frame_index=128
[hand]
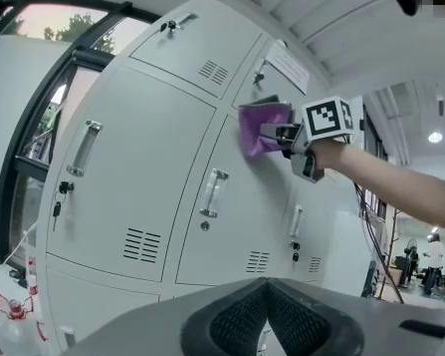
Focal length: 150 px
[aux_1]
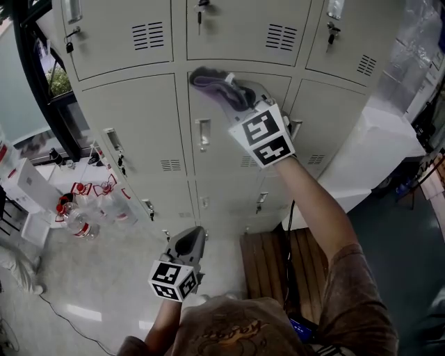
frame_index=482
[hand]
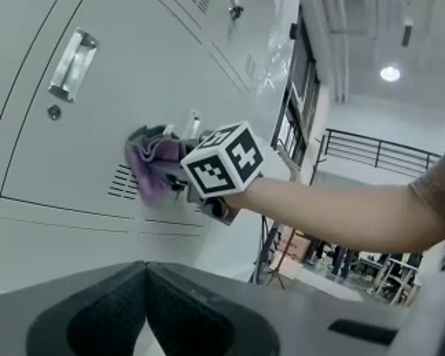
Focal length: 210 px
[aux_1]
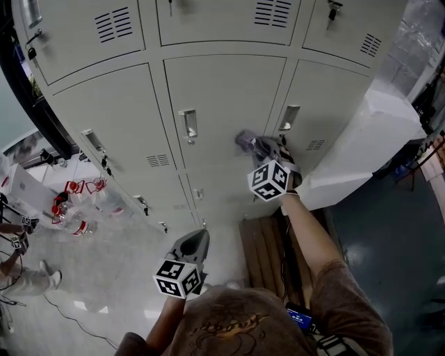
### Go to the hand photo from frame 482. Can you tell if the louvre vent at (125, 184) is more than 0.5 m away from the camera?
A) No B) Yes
A) No

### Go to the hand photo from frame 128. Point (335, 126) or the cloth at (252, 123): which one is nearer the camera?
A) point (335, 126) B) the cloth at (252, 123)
A) point (335, 126)

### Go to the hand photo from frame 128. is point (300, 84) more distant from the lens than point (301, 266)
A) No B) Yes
B) Yes

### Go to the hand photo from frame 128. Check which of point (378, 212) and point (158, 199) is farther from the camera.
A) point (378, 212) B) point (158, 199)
A) point (378, 212)

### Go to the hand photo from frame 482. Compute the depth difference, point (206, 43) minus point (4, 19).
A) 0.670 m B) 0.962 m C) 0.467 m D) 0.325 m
D) 0.325 m

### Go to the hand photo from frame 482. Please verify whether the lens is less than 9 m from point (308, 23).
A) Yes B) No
A) Yes

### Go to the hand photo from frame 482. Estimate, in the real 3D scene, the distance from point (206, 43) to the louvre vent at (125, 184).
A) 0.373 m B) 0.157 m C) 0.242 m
A) 0.373 m

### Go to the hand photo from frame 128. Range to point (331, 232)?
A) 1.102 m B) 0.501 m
B) 0.501 m

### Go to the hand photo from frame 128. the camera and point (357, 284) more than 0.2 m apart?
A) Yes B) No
A) Yes

